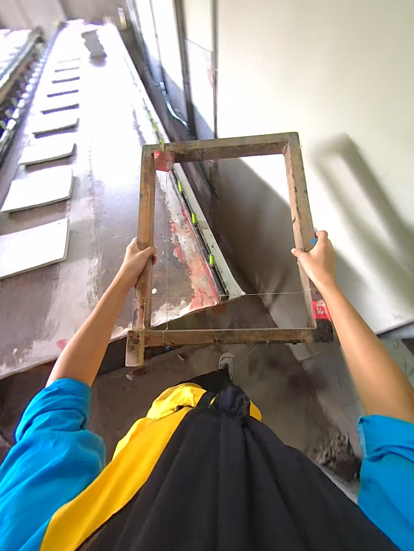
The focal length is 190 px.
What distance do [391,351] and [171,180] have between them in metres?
1.560

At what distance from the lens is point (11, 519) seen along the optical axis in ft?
0.462

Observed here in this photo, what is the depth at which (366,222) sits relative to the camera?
55.0cm

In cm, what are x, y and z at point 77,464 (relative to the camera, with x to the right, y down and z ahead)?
(-13.1, 19.2, 19.1)

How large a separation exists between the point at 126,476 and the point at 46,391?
166 millimetres

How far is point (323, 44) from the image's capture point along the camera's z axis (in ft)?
1.963

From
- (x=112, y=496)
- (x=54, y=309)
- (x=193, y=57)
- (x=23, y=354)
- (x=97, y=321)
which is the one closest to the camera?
(x=112, y=496)

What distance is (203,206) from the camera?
1.736 metres

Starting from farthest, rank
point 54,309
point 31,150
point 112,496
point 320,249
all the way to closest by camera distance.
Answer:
1. point 31,150
2. point 54,309
3. point 320,249
4. point 112,496

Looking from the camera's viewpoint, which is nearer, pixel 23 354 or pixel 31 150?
pixel 23 354

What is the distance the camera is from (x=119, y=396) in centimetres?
115.9

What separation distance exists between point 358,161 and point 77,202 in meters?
1.024

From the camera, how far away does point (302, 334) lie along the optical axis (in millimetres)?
370

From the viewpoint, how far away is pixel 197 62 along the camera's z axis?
1236 mm

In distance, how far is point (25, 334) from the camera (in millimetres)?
524

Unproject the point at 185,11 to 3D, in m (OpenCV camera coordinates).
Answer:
(-0.125, -1.525, 1.085)

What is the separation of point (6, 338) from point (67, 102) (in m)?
1.918

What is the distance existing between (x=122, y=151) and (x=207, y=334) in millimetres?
1204

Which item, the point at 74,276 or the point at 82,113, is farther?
the point at 82,113

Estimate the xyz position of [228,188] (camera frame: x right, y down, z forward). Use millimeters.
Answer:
(150, -608, 1316)

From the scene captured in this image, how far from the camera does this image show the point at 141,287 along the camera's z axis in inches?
16.34

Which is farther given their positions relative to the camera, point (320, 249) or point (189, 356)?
point (189, 356)

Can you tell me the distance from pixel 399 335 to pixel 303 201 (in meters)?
0.669
